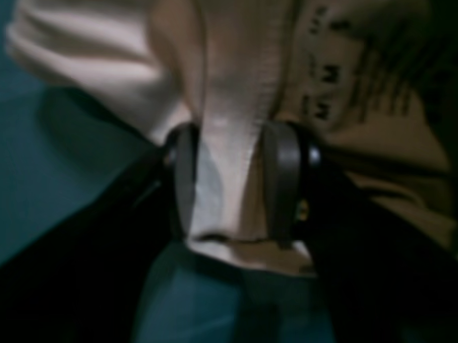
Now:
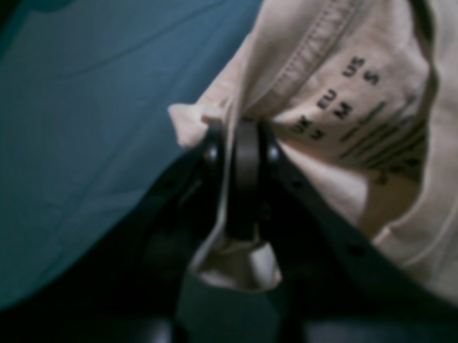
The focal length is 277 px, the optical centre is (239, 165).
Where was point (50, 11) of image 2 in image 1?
out of view
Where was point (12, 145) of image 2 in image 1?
out of view
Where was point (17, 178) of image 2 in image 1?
out of view
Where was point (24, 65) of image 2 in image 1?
out of view
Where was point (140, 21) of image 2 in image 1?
out of view
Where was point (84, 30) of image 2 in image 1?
out of view
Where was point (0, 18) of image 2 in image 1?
out of view
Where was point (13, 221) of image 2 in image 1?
out of view
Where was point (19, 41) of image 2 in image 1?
out of view
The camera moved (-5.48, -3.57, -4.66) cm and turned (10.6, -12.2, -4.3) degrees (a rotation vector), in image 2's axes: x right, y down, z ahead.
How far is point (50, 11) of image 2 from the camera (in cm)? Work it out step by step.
Same point in image 1: out of view, so can't triangulate
Depth ≈ 23.3 cm
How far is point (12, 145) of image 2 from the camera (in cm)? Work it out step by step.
Same point in image 1: out of view, so can't triangulate
Depth ≈ 24.5 cm
